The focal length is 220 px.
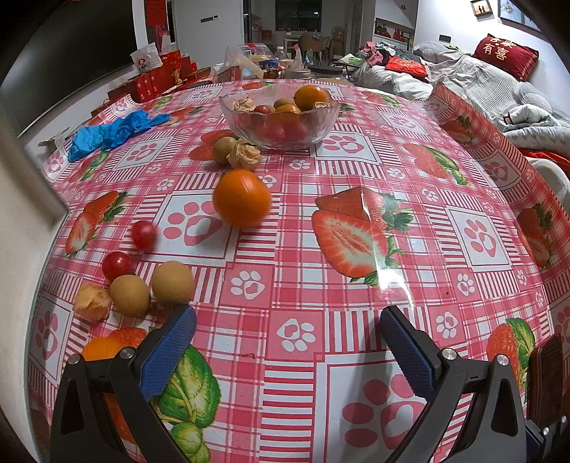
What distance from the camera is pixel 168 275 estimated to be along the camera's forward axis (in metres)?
0.105

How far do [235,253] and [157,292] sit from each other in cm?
5.5

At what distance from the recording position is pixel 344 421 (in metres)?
0.079

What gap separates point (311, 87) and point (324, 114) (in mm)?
64

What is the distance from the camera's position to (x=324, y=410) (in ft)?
0.273

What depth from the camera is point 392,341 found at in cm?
9.1

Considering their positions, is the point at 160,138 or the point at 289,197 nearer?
the point at 289,197

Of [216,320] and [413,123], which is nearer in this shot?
[216,320]

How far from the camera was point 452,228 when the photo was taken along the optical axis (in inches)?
5.99

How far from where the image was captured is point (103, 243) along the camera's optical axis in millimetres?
141

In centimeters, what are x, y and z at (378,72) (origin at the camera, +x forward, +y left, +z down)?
(146.8, -86.1, -160.9)

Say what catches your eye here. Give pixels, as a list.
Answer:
- glass bowl (281,119)

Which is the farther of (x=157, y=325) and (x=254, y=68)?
(x=254, y=68)

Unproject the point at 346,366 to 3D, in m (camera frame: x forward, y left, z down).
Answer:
(0.097, -0.030, 0.063)

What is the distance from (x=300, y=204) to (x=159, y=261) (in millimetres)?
111

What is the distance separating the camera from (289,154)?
206 millimetres

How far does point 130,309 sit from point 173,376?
45 mm

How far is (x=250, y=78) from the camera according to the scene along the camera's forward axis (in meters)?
0.526
